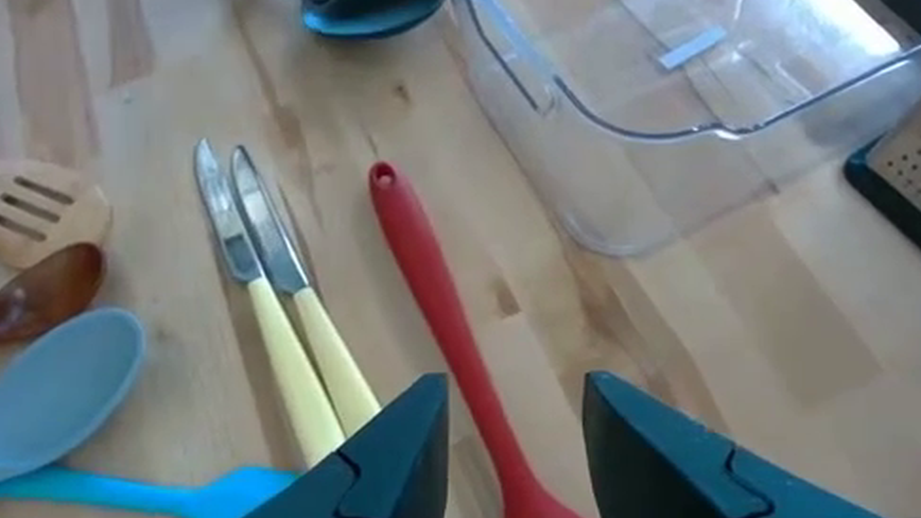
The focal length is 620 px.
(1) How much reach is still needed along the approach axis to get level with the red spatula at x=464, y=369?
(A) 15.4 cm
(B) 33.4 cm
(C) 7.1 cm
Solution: (A) 15.4 cm
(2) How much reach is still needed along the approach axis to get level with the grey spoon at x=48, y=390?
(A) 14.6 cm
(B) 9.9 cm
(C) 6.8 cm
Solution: (A) 14.6 cm
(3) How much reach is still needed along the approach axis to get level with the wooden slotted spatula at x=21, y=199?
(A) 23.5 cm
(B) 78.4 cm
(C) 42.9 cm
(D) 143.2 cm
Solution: (A) 23.5 cm
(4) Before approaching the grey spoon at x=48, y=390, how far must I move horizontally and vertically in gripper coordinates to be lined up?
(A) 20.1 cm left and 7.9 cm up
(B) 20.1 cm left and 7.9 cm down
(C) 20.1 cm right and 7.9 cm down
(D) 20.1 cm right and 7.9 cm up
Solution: (B) 20.1 cm left and 7.9 cm down
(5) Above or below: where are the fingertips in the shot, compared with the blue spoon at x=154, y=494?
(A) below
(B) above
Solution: (B) above
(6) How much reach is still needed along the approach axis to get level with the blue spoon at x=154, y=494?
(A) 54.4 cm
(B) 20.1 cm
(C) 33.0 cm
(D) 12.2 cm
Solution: (D) 12.2 cm
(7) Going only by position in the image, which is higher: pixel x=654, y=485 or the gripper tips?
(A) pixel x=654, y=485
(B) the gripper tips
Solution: (B) the gripper tips
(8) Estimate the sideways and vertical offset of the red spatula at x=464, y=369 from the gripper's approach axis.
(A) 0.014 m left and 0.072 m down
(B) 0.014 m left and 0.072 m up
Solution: (A) 0.014 m left and 0.072 m down
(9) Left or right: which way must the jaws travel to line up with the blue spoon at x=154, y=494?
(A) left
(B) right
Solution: (A) left
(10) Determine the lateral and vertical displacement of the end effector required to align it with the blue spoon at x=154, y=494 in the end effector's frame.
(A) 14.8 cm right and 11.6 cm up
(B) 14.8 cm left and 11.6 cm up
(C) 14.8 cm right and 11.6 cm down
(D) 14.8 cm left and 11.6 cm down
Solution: (D) 14.8 cm left and 11.6 cm down
